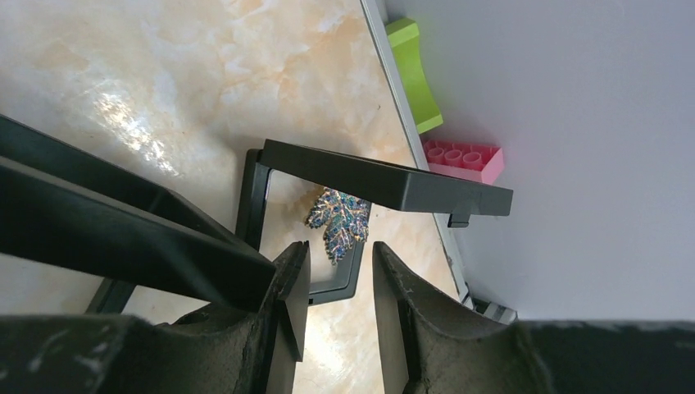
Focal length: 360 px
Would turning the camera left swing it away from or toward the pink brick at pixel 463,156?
Away from
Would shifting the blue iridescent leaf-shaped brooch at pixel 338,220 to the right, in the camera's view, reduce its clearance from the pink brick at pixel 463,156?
Yes
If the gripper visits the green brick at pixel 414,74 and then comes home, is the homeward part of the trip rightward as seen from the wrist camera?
No
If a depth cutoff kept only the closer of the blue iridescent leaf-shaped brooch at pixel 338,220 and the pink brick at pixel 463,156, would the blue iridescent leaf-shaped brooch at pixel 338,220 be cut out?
No
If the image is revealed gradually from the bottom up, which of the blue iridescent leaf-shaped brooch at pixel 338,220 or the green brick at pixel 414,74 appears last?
The green brick
